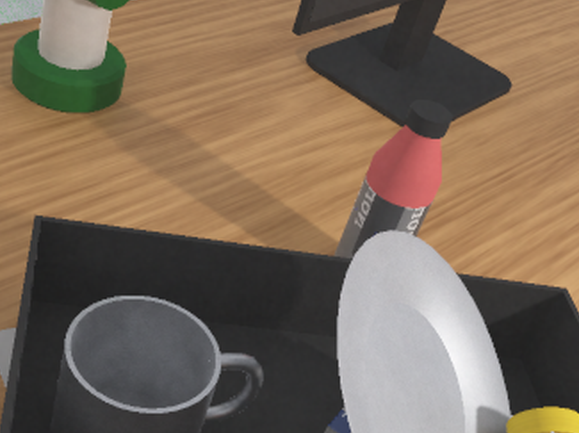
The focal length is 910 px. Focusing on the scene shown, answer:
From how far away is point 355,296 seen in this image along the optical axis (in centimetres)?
47.2

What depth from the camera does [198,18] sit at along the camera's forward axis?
1029 mm

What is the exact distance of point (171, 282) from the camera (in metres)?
0.621

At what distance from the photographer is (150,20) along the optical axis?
3.263 feet

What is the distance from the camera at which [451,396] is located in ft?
1.775

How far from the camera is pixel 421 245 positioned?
545 mm

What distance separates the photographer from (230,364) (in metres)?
0.524

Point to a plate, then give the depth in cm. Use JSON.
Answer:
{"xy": [424, 398], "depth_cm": 51.5}

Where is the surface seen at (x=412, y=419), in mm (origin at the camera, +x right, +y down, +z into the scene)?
(66, 110, 498)

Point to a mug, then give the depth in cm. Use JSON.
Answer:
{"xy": [139, 373], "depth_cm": 56.7}

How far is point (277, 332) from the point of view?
66.0cm
